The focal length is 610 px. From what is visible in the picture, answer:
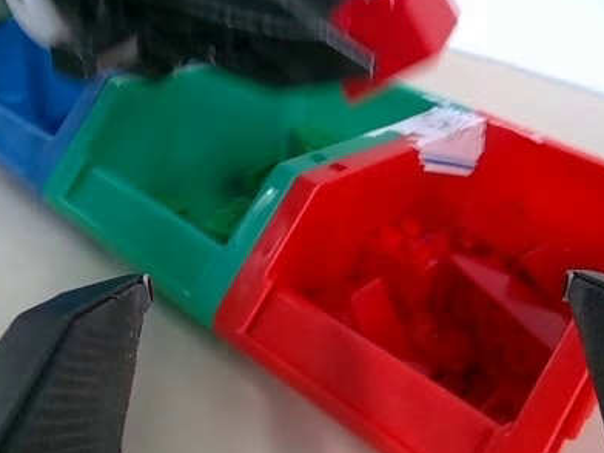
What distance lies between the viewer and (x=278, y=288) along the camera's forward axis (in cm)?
21.9

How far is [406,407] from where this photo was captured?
0.608 feet

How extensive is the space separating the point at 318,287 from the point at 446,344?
0.06 metres

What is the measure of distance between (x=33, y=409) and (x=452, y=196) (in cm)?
25.8

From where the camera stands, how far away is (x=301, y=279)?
23.5cm

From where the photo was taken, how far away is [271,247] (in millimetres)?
222

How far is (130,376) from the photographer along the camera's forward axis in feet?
0.30

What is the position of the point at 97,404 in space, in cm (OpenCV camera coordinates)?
(-2.6, 2.3, 7.9)

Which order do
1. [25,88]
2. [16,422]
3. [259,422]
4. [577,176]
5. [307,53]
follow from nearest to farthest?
1. [16,422]
2. [307,53]
3. [259,422]
4. [577,176]
5. [25,88]

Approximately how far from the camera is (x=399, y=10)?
180mm

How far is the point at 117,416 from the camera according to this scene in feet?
0.28

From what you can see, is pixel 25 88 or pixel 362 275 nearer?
pixel 362 275

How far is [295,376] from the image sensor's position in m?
0.21

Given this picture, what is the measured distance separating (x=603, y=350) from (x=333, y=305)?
0.516 feet

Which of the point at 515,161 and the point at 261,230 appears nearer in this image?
the point at 261,230

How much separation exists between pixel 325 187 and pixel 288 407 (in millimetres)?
83

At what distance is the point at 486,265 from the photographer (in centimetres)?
24.9

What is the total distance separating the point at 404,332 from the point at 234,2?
0.14 metres

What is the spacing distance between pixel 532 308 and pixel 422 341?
0.143ft

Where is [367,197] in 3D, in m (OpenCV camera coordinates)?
(0.027, -0.012, 0.251)

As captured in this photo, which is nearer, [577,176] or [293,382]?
[293,382]

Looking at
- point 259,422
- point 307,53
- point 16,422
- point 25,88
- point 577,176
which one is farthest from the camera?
point 25,88

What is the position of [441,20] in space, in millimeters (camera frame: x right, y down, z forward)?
(43, -64, 190)
